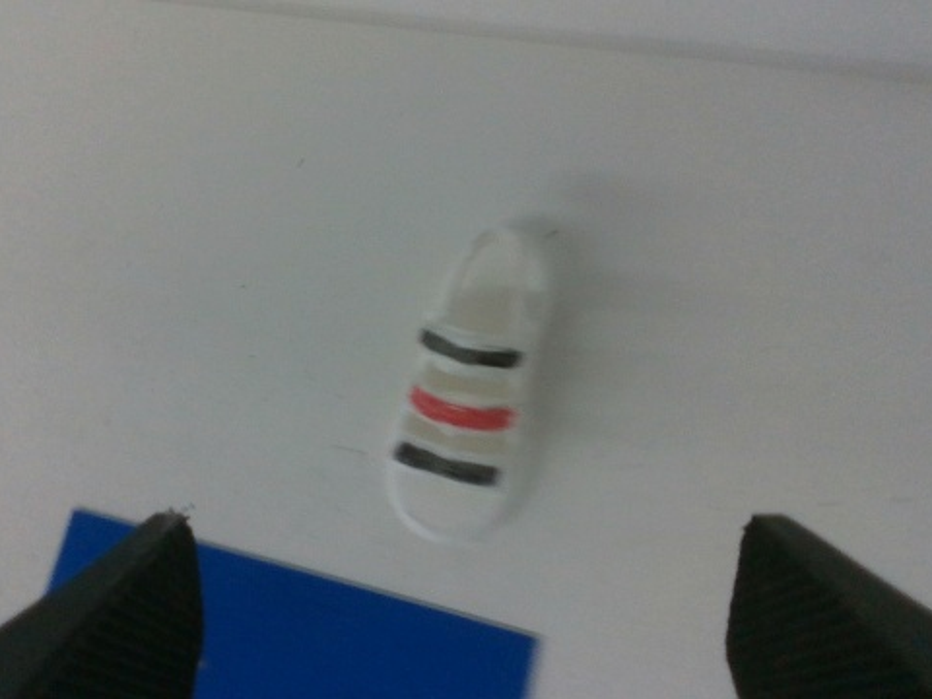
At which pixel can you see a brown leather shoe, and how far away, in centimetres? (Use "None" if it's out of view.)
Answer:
None
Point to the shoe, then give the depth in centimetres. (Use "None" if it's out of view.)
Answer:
x=470, y=406, 33.6 cm
